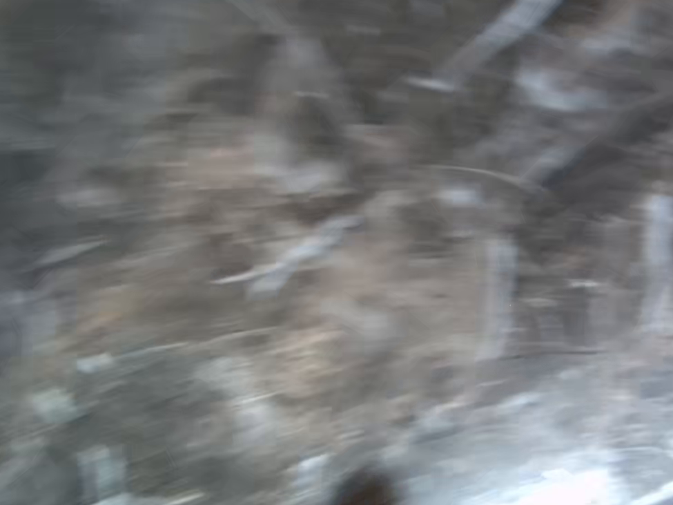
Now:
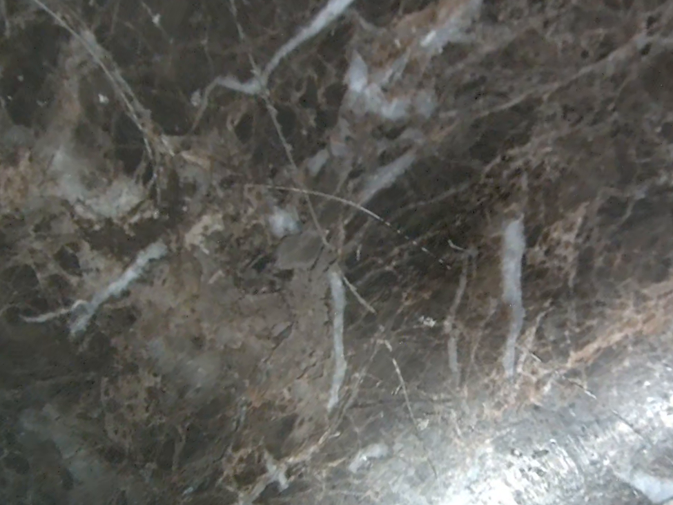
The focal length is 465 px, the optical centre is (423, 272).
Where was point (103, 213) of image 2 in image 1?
[296, 188]
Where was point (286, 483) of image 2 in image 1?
[438, 427]
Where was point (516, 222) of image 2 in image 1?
[658, 196]
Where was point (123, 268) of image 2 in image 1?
[312, 236]
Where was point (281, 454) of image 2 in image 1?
[436, 401]
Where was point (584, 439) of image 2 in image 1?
out of view
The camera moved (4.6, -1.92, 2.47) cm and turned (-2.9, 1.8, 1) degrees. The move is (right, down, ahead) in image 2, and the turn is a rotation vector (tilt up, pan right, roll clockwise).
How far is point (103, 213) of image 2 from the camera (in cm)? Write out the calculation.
Match in image 1: (296, 188)
Lens distortion: small
Without the rotation = (296, 188) rotated by (2.9, -1.8, -1) degrees = (277, 165)
Disparity in x = 277 - 103 = 174 px
Pixels from centre = 277 - 423 = -146 px
Depth = (focal length * move right - pixels from centre * move ahead) / disparity = (465 * 4.6 - (-146) * 2.47) / 174 = (2139 - (-360.62)) / 174 = 2499.62 / 174 = 14.4 cm
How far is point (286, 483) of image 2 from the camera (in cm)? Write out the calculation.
Match in image 1: (438, 427)
Lens distortion: small, but non-square pixels can throw off triangulation
Estimated depth: about 15.2 cm
